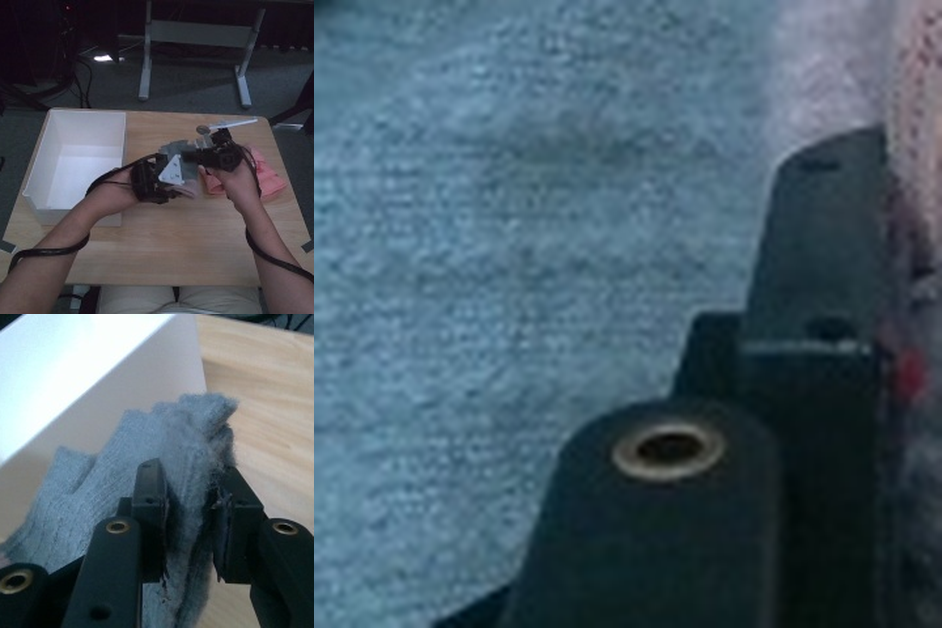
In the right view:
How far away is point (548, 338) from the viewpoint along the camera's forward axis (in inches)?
4.42

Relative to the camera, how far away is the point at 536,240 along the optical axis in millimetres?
117

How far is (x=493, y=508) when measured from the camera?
110mm

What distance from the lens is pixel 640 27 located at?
0.12 m

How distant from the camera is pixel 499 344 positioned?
0.370 feet

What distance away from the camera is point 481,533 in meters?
0.11

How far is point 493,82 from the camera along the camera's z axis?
0.12 meters

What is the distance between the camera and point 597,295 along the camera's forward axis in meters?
0.11

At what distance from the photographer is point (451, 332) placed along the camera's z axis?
11.4 centimetres
